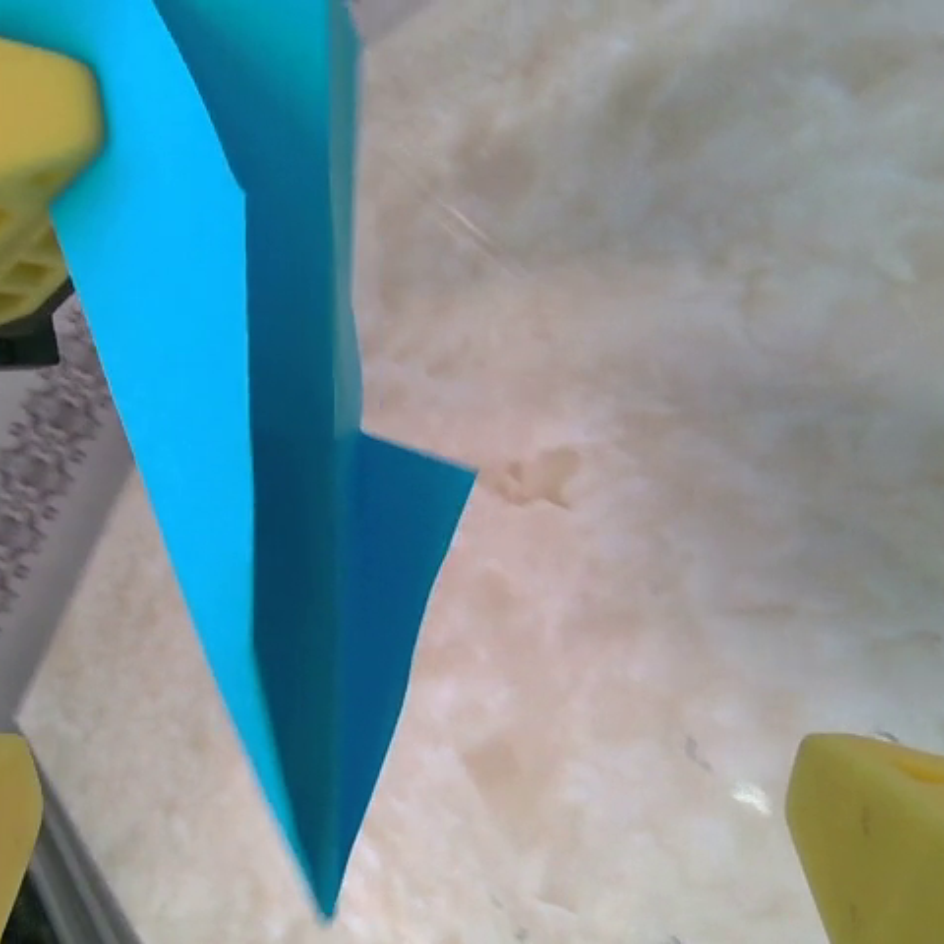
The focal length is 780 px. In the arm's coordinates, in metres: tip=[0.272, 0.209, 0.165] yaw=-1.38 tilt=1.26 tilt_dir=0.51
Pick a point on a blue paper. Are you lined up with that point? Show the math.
Blue paper: at (307, 530)
Spot straight below the gripper: (875, 929)
Gap right in the image ≈ -0.012 m
Gap up in the image ≈ 0.037 m
Image right, in the arm's axes = (cos(yaw), sin(yaw)) = (cos(-1.38), sin(-1.38)) = (0.190, -0.982)
Image up, in the arm's axes = (-sin(yaw), cos(yaw)) = (0.982, 0.190)
Move = gap right × image right + gap up × image up = -0.012 × (0.190, -0.982) + 0.037 × (0.982, 0.190) = (0.034, 0.019) m
Goal = tip + move = (0.272, 0.209) + (0.034, 0.019) = (0.306, 0.228) m
Length of the move = √(0.034² + 0.019²) = 0.039 m
Lined up (within 0.02 m)? 0.039 ≥ 0.02, so no
